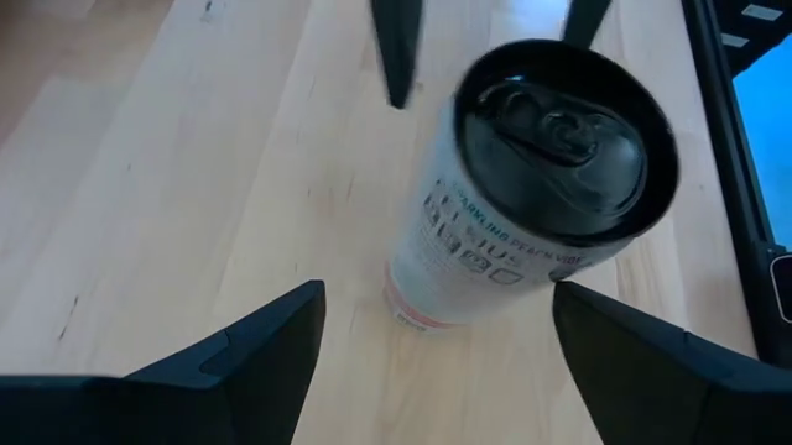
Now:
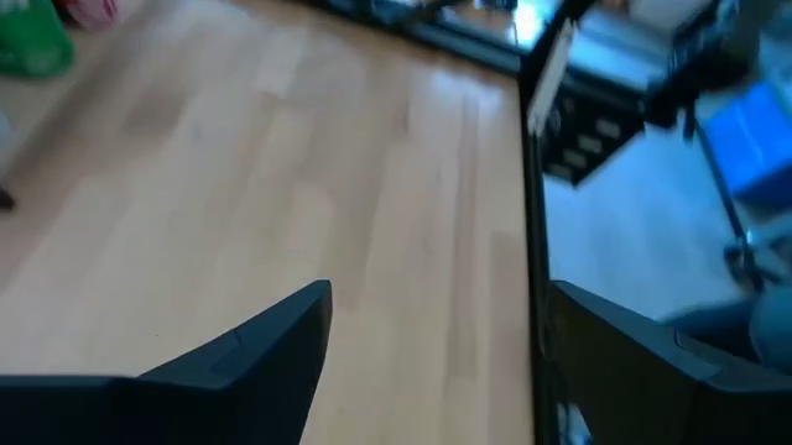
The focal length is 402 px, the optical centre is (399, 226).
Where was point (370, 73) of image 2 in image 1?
out of view
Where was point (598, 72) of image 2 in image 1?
out of view
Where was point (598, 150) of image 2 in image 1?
[773, 20]
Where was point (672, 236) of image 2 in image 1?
out of view
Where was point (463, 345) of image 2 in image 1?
[646, 310]
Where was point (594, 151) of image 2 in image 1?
[766, 23]
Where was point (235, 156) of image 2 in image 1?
[267, 38]
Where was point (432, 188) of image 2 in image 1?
hidden
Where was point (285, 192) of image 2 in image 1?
[345, 86]
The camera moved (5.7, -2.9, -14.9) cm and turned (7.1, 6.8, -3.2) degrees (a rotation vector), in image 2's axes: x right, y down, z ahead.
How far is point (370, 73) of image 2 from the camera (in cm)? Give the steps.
Same point in image 1: out of view, so can't triangulate
Depth by eye ≈ 55.9 cm
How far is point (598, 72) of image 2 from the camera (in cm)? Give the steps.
Same point in image 1: out of view, so can't triangulate
Depth by eye ≈ 69.5 cm
